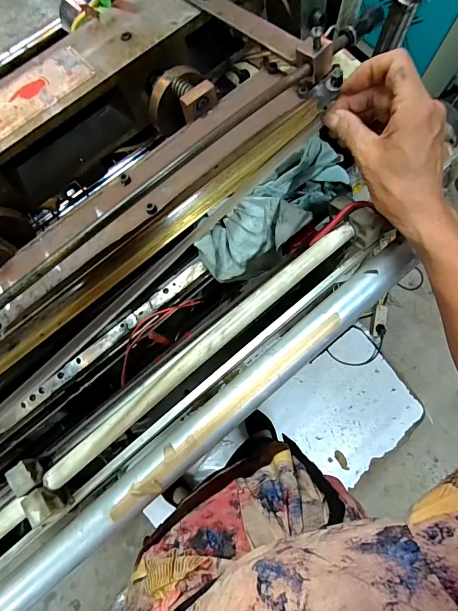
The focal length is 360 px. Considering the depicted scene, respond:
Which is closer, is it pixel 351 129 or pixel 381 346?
pixel 351 129

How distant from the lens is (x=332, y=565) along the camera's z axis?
234 millimetres

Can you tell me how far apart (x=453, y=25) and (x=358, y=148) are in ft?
4.376

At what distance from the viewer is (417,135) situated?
25.8 centimetres

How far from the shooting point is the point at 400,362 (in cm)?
134.1

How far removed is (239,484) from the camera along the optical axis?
0.428 m

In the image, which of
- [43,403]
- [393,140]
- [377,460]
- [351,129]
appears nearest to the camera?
[393,140]

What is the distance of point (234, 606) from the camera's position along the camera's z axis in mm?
232

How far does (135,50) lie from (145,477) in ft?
1.299

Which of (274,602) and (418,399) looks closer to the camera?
(274,602)

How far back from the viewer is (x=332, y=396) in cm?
133.8

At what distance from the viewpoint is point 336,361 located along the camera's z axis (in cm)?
136.4

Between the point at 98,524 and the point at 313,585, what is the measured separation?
20.9 cm

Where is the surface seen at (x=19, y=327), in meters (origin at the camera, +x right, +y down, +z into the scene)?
(-0.157, 0.016, 0.273)

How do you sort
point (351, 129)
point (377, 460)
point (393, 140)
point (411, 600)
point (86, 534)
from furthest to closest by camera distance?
point (377, 460) > point (86, 534) > point (351, 129) > point (393, 140) > point (411, 600)

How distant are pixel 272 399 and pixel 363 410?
342 mm

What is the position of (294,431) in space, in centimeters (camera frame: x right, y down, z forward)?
(24.4, 46.9, 131.4)

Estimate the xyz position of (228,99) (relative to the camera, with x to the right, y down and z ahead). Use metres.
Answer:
(0.000, -0.177, 0.306)

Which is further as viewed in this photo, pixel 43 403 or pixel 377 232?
pixel 43 403

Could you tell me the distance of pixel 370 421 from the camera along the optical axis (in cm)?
131.6

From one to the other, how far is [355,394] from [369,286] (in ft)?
3.557

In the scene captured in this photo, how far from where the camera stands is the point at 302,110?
0.973 ft

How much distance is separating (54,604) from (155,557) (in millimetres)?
1305
